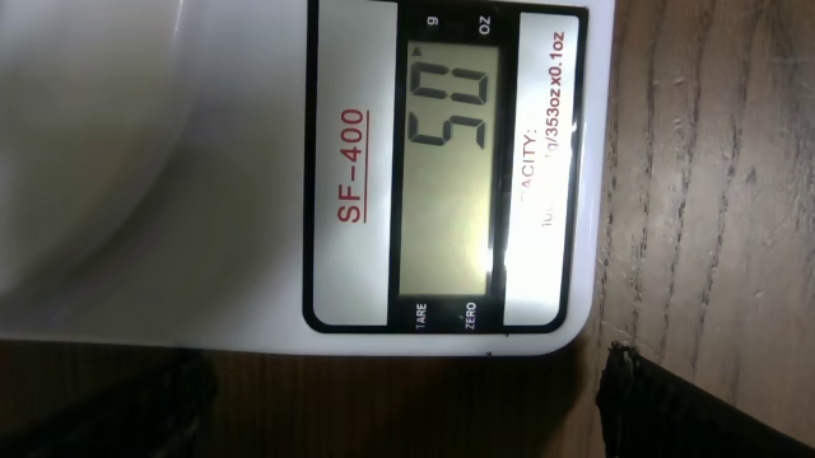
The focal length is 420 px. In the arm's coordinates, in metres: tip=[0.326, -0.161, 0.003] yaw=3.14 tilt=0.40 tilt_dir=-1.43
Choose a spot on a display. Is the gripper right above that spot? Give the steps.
Display: at (446, 255)
Spot straight below the gripper: (407, 361)
Error right in the image ~ 0.009 m
Error up in the image ~ 0.029 m
Image right, in the arm's axes = (cos(yaw), sin(yaw)) = (cos(3.14), sin(3.14)) = (-1.000, 0.002)
Image up, in the arm's axes = (-sin(yaw), cos(yaw)) = (-0.002, -1.000)
Move = error right * image right + error up * image up = 0.009 * (-1.000, 0.002) + 0.029 * (-0.002, -1.000) = (-0.009, -0.029) m
Goal = tip + move = (0.326, -0.161) + (-0.009, -0.029) = (0.317, -0.190) m
Distance to move = sqrt((-0.009)**2 + (-0.029)**2) = 0.030 m
Lined up (within 0.02 m)? 0.030 >= 0.02, so no
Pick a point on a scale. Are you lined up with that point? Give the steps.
Scale: at (423, 211)
Spot straight below the gripper: (407, 361)
Error right in the image ~ 0.004 m
Error up in the image ~ 0.038 m
Image right, in the arm's axes = (cos(yaw), sin(yaw)) = (cos(3.14), sin(3.14)) = (-1.000, 0.002)
Image up, in the arm's axes = (-sin(yaw), cos(yaw)) = (-0.002, -1.000)
Move = error right * image right + error up * image up = 0.004 * (-1.000, 0.002) + 0.038 * (-0.002, -1.000) = (-0.004, -0.038) m
Goal = tip + move = (0.326, -0.161) + (-0.004, -0.038) = (0.322, -0.199) m
Distance to move = sqrt((-0.004)**2 + (-0.038)**2) = 0.038 m
Lined up (within 0.02 m)? 0.038 >= 0.02, so no
